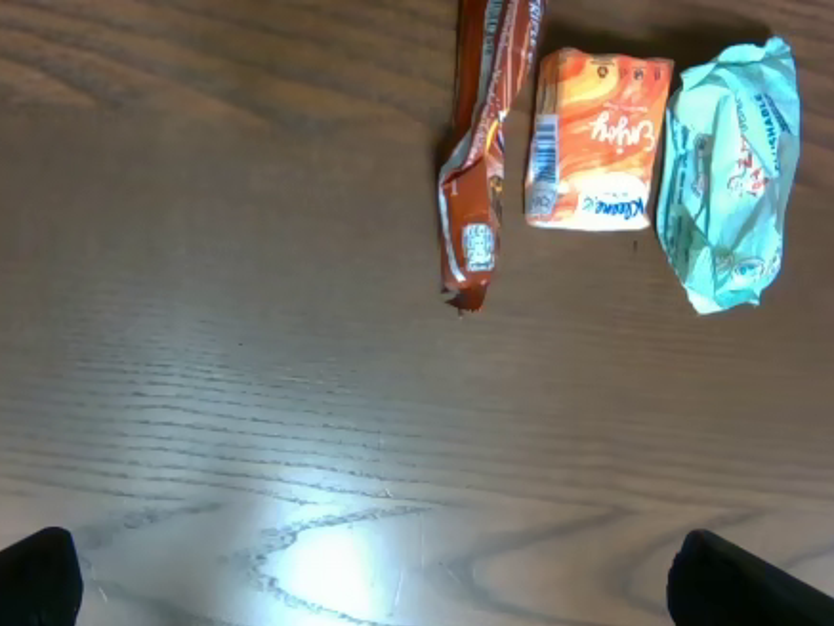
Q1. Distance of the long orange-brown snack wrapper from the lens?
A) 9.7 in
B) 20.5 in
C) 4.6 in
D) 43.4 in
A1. A)

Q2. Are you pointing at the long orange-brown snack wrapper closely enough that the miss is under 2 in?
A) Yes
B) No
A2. B)

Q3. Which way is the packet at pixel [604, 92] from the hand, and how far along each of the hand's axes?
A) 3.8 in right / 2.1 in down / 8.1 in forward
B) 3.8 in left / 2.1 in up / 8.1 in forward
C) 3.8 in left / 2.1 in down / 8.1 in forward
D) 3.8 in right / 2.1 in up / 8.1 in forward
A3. D)

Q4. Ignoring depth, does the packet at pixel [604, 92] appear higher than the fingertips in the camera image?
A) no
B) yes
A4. B)

